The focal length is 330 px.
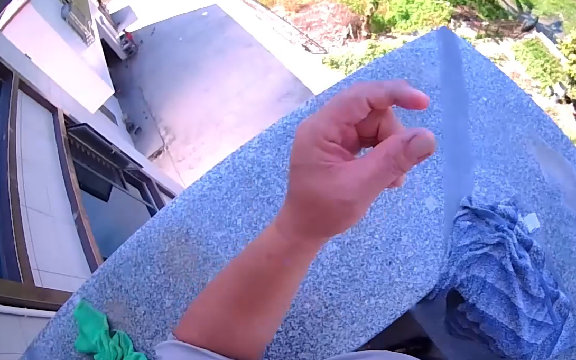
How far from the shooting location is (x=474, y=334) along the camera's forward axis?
0.462 meters

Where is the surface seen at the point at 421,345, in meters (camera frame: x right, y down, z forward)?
(0.553, 0.673, 1.142)

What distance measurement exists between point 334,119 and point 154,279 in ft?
1.584

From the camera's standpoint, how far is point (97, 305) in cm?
54.7

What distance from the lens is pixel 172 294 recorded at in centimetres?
52.4

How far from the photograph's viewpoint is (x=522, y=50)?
7.128 meters

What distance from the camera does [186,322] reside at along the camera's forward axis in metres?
0.320

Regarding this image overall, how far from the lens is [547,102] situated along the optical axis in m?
6.567

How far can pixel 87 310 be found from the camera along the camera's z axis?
1.786 ft

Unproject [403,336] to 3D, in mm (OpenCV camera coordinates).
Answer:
(471, 628, 1153)

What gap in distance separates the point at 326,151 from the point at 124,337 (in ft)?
1.750

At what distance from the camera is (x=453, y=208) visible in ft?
1.606

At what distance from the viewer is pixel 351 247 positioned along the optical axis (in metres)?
0.500

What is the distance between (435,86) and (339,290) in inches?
17.09

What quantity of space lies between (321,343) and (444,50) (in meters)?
0.641

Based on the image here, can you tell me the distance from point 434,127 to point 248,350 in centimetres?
48.8

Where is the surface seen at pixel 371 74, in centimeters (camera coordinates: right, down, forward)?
(16.2, -21.9, 62.6)

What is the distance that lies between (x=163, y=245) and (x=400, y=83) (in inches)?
20.06
